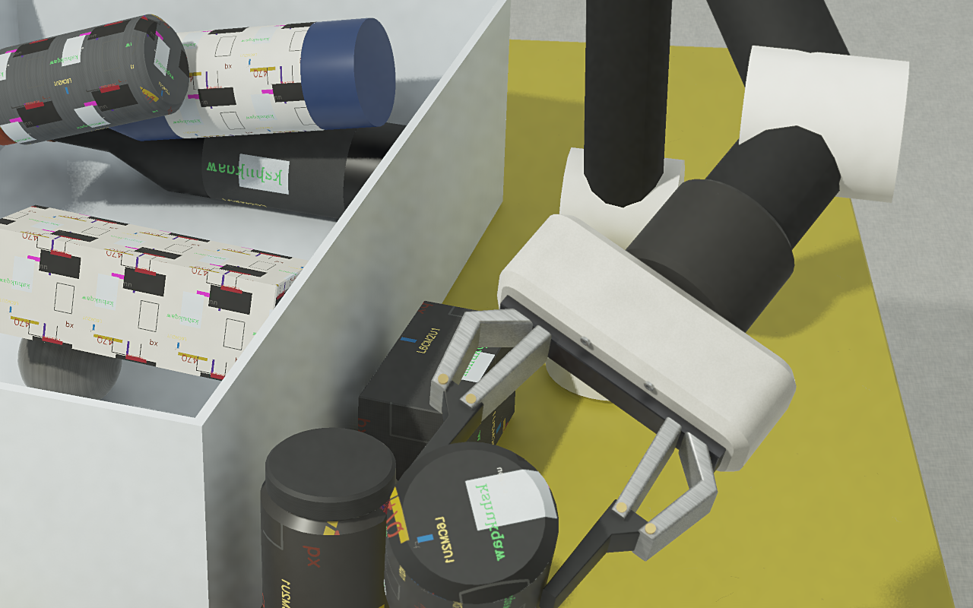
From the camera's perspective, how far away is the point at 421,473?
89.7 cm

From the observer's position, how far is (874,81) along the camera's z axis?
1008 mm

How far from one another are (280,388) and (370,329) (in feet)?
0.555

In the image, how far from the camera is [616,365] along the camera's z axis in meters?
0.962

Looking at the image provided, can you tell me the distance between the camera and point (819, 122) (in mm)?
1004

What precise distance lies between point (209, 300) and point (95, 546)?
0.622ft

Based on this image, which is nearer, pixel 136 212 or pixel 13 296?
pixel 13 296

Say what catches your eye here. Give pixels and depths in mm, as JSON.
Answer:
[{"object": "bottle", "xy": [280, 81], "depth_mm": 1532}]

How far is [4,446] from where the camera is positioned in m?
1.153

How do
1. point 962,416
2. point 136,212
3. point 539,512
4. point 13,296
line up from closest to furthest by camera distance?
point 539,512 < point 13,296 < point 136,212 < point 962,416

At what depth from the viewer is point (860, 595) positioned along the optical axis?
1290 mm

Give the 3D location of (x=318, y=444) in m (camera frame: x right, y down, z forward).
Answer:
(-0.088, 0.073, 1.160)

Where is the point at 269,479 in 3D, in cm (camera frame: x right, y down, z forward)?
(-11.1, 9.0, 113.5)

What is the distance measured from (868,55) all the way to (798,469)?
2.275m

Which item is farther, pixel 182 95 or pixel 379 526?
pixel 182 95

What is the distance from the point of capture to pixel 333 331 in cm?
131.0

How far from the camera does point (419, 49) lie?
164.8 cm

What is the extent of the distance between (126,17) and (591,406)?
512mm
